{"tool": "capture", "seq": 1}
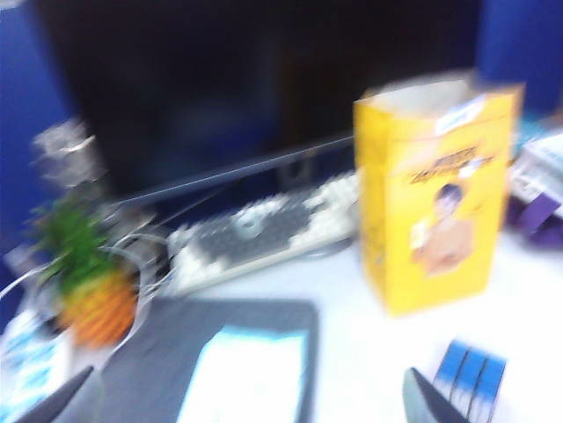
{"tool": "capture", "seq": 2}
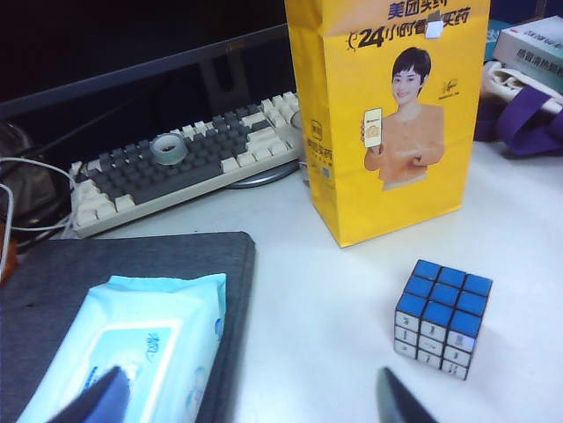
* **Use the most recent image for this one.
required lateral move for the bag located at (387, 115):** right
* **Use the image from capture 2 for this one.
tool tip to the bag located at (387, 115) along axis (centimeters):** 29.3
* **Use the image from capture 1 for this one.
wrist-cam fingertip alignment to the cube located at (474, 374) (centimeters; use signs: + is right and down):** [19.7, 26.5]
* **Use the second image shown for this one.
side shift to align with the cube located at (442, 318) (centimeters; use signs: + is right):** 11.8
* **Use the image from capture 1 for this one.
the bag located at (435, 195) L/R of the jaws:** right
